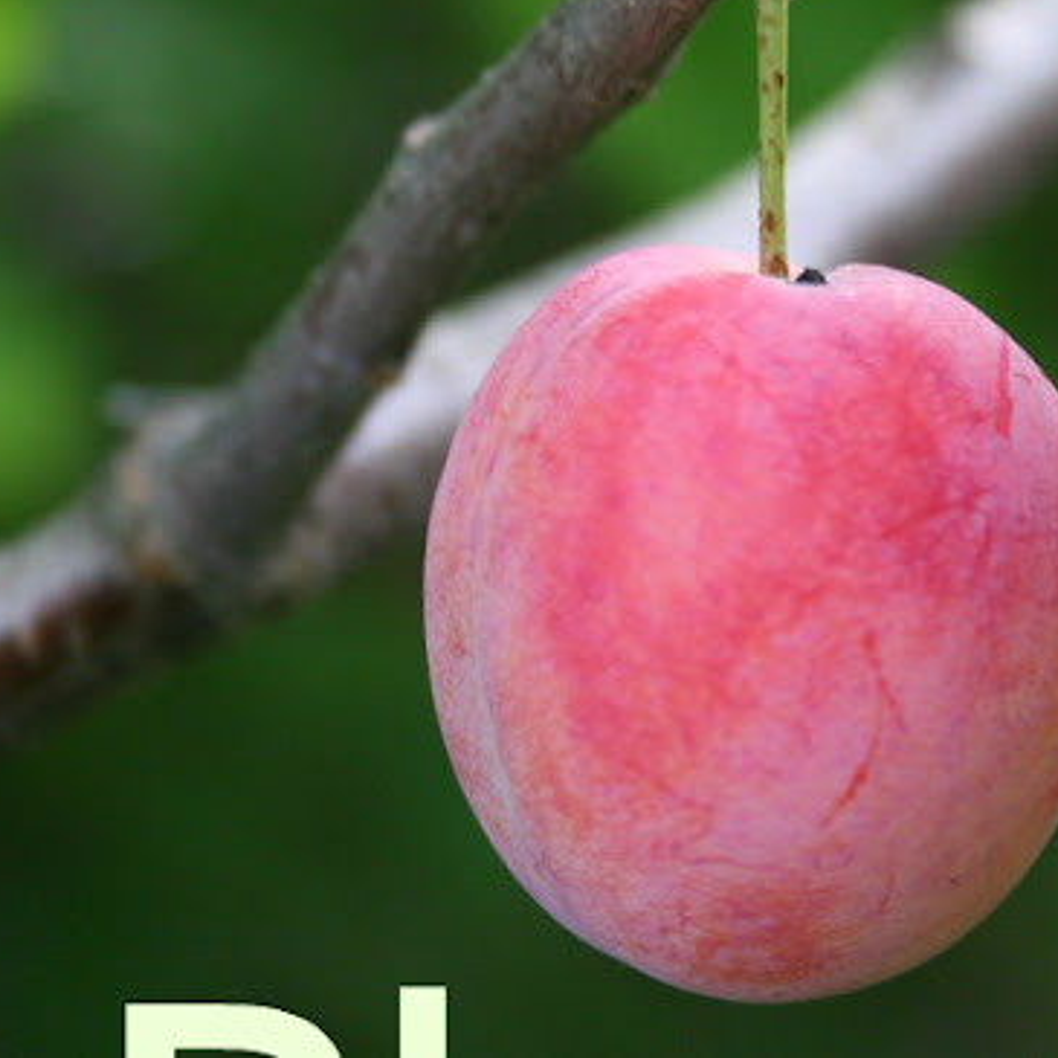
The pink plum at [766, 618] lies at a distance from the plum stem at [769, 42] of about 0.025 meters.
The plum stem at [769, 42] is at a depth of 0.133 meters.
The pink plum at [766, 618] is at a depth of 0.129 meters.
